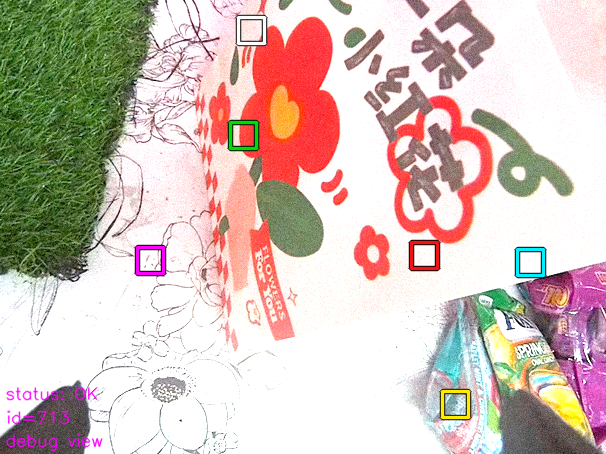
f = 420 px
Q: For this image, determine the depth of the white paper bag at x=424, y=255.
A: Measured from the camera, the white paper bag at x=424, y=255 is 16.6 cm away.
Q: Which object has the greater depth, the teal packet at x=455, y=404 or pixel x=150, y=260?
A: From the camera's viewpoint, the farther of the teal packet at x=455, y=404 and pixel x=150, y=260 is the teal packet at x=455, y=404.
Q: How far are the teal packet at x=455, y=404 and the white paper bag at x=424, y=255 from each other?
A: The segment joining the teal packet at x=455, y=404 and the white paper bag at x=424, y=255 has a length of 25.2 cm.
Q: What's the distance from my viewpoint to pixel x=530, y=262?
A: The distance from the camera to pixel x=530, y=262 comes out to 13.5 cm.
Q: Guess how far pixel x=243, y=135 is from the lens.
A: Relative to the camera, pixel x=243, y=135 sits at a depth of 28.5 cm.
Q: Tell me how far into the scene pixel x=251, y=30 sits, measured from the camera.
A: The distance from the camera to pixel x=251, y=30 is 27.1 cm.
